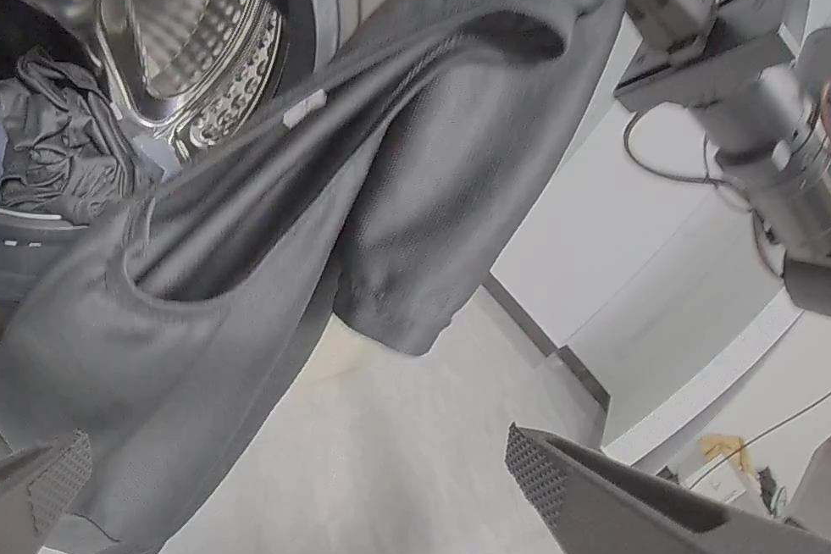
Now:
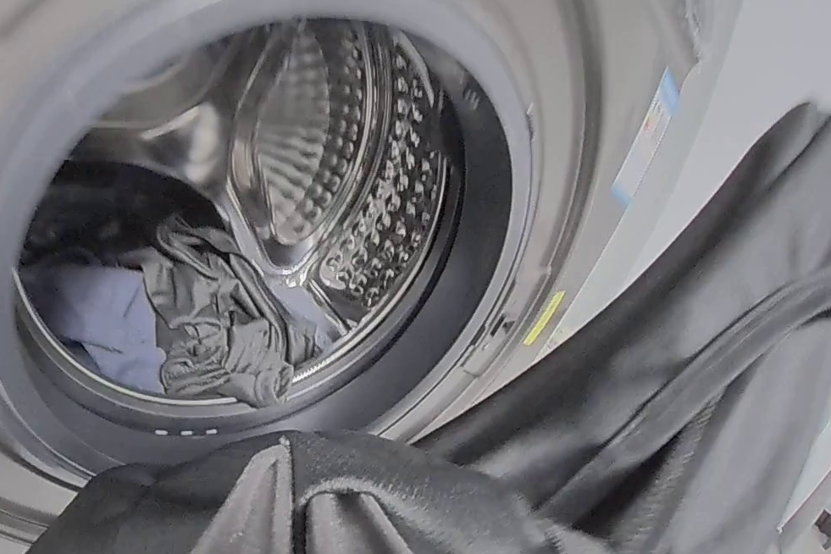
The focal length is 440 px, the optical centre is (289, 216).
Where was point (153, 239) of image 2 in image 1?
[15, 69]
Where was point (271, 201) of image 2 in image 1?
[144, 50]
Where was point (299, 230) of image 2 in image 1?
[176, 88]
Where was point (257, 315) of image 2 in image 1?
[106, 152]
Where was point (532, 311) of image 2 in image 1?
hidden
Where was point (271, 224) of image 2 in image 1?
[143, 75]
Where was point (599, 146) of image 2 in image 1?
hidden
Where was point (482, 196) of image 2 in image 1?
[297, 46]
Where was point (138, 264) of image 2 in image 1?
out of view
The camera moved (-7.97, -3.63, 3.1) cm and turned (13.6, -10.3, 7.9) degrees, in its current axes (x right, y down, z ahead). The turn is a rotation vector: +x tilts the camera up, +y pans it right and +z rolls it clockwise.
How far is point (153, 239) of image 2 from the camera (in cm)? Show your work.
Same point in image 1: (15, 69)
Lens distortion: too large to triangulate
Depth ≈ 42.5 cm
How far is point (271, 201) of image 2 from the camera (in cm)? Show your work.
Same point in image 1: (144, 50)
Lens distortion: too large to triangulate
Depth ≈ 51.7 cm
